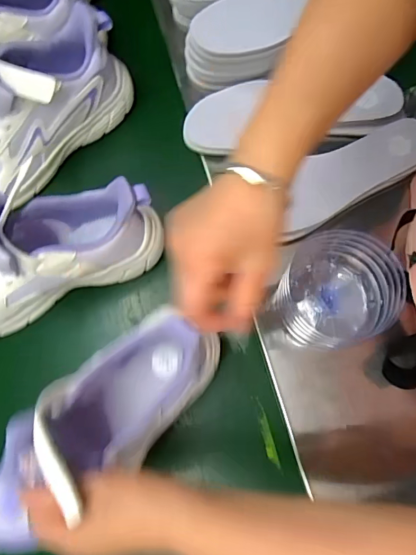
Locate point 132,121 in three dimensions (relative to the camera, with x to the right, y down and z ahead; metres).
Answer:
(-0.100, -0.206, 0.552)

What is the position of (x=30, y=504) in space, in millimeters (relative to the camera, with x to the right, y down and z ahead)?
(-120, 155, 282)

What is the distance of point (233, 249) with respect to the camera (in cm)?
24.1

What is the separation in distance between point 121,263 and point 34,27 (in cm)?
29.4

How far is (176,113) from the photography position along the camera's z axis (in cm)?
56.8

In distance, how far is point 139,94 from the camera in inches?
21.86

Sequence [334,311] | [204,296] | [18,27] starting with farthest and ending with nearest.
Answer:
[18,27] → [334,311] → [204,296]

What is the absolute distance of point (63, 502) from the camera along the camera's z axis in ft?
0.887

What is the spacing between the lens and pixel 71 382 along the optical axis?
13.21 inches

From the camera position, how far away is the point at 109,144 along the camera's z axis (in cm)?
54.7

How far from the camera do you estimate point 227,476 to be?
502 mm

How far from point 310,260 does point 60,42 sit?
372 millimetres

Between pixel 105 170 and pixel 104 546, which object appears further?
pixel 105 170

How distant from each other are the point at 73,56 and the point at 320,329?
0.417 metres

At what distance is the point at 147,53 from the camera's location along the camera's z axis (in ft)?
1.880

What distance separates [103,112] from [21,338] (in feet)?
0.974

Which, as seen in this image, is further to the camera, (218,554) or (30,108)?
(30,108)

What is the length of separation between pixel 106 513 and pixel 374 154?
44.1 centimetres

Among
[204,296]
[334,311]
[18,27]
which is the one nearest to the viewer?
[204,296]

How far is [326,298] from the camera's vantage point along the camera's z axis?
0.443 metres

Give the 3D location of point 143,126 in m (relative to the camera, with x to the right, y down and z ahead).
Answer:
(-0.086, -0.201, 0.557)

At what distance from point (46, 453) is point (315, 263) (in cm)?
31.8

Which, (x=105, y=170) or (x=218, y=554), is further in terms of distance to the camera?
(x=105, y=170)
